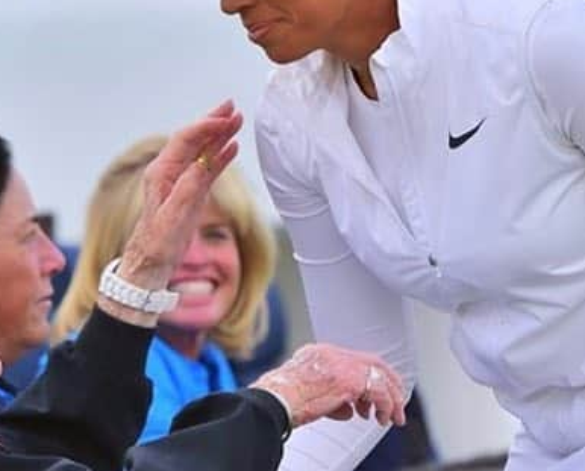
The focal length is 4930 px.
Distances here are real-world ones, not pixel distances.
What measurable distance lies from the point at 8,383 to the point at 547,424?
1.36 metres

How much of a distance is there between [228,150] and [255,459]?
679 millimetres

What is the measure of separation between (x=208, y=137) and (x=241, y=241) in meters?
2.88

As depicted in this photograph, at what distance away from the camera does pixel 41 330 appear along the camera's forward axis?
6.28m

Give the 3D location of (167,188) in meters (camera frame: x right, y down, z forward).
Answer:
(-0.13, -0.05, 5.12)

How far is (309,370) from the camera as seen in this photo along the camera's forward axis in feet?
15.9

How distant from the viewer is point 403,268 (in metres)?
5.26

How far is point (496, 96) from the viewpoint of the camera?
16.2 feet

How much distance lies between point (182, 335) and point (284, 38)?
256 cm

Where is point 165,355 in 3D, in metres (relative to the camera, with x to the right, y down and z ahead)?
(-0.19, 0.18, 7.25)

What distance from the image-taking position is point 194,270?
7.79 m

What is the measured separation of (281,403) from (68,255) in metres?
4.66

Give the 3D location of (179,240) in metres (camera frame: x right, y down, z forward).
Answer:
(-0.11, 0.00, 4.95)

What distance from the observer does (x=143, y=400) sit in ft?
16.5

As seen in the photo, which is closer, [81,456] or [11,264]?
[81,456]

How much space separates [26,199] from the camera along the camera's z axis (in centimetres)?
622

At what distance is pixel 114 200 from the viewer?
7.67 m

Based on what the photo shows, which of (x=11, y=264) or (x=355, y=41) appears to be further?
(x=11, y=264)

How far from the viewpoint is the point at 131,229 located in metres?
7.57

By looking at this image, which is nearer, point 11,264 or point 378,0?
point 378,0

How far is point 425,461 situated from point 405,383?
3.50 metres
